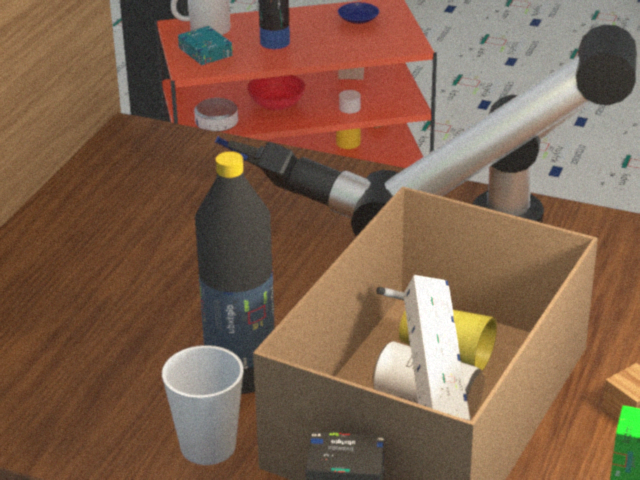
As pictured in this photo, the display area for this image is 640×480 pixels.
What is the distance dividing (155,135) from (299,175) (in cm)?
36.4

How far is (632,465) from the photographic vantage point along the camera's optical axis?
151.1 cm

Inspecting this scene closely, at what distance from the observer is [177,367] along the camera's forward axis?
68.56 inches

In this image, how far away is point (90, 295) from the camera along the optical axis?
79.74 inches

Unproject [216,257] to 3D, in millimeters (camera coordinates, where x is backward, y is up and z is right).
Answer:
(-1741, -20, -119)

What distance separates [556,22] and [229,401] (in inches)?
123.48

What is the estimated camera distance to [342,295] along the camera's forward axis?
5.987 feet

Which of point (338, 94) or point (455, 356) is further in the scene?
point (338, 94)

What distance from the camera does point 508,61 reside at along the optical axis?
173.17 inches

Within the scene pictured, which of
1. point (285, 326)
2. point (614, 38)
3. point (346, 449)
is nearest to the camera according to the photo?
point (346, 449)

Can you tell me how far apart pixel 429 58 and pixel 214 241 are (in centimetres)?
131.9

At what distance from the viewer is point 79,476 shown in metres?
1.736

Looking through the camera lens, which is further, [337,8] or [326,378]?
[337,8]

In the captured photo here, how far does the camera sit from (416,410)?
1.573 m

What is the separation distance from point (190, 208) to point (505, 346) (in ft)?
1.770

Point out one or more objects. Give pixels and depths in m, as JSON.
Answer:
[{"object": "bottle", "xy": [235, 265], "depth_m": 1.743}, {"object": "block", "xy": [622, 392], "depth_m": 1.770}]

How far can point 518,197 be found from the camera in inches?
82.31

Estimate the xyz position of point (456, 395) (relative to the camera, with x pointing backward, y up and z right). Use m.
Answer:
(-1.728, -0.178, 0.156)
